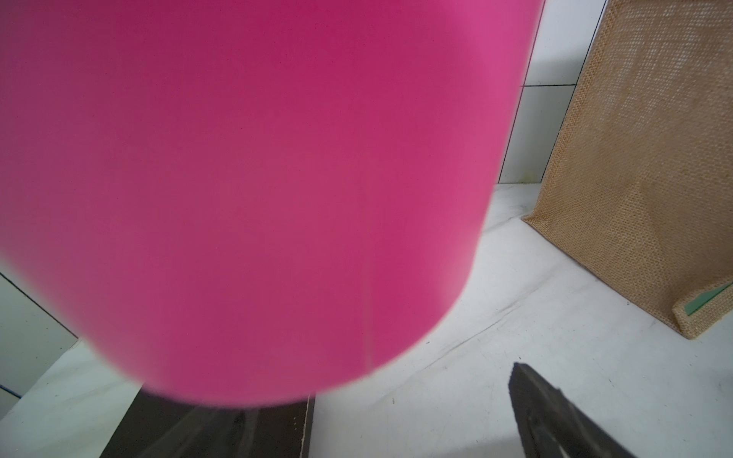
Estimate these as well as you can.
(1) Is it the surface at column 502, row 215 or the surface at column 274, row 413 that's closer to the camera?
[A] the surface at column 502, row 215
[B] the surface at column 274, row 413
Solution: B
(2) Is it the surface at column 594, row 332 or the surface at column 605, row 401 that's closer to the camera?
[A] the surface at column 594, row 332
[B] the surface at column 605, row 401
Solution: B
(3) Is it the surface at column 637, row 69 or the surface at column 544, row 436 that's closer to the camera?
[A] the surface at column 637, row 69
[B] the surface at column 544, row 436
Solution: B
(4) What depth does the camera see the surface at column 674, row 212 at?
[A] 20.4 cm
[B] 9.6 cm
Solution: A
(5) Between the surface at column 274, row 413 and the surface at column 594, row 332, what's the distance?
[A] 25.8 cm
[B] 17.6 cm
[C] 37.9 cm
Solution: A
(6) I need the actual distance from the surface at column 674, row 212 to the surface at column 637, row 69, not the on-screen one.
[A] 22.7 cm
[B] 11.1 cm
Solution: B
